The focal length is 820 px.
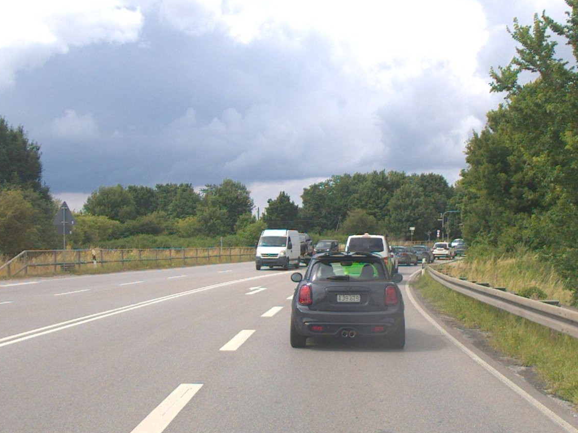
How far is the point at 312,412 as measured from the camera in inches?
296

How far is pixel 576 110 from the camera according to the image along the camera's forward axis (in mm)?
15273

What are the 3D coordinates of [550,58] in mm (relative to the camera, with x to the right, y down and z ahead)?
(5312, -3073, 16650)

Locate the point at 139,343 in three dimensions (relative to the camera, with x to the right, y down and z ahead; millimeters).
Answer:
(-2320, 1888, 12772)

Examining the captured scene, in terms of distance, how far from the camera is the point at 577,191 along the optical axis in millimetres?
15030

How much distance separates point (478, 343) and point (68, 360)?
6304 millimetres

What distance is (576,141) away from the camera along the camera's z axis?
14.0m

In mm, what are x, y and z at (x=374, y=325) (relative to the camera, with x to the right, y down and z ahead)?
(1208, 1459, 11455)

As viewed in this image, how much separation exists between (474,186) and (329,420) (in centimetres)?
4376

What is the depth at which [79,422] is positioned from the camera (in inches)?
279

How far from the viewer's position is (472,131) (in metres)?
47.3

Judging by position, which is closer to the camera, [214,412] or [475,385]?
[214,412]

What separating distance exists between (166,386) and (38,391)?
1314mm

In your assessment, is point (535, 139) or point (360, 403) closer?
point (360, 403)

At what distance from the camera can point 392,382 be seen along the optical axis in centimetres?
913

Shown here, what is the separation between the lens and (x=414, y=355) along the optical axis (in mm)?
11420

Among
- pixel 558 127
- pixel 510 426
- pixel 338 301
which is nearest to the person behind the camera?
pixel 510 426

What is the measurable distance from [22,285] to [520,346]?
23301mm

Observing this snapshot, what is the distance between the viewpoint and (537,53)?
56.5 ft

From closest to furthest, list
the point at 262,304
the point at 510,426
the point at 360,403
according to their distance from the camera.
the point at 510,426, the point at 360,403, the point at 262,304

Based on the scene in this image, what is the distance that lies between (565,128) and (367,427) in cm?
997

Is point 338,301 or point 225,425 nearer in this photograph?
point 225,425

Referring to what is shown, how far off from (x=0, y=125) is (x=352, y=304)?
231 ft
